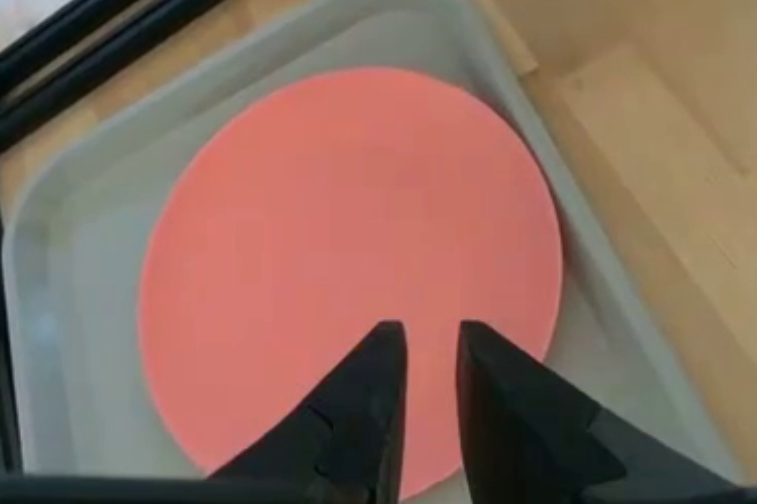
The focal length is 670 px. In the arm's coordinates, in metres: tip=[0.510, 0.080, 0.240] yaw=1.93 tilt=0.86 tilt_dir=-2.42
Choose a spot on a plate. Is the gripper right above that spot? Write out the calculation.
Plate: pixel (352, 259)
Where the gripper would land: (589, 473)
Offset right in the image ≈ -0.110 m
Offset up in the image ≈ 0.118 m
Image right, in the arm's axes = (cos(yaw), sin(yaw)) = (cos(1.93), sin(1.93)) = (-0.352, 0.936)
Image up, in the arm's axes = (-sin(yaw), cos(yaw)) = (-0.936, -0.352)
Move = offset right * image right + offset up * image up = -0.110 * (-0.352, 0.936) + 0.118 * (-0.936, -0.352) = (-0.072, -0.144) m
Target = tip + move = (0.510, 0.080) + (-0.072, -0.144) = (0.438, -0.064) m
Distance to move = sqrt((-0.072)^2 + (-0.144)^2) = 0.161 m
Lined up (within 0.02 m)? 0.161 >= 0.02, so no
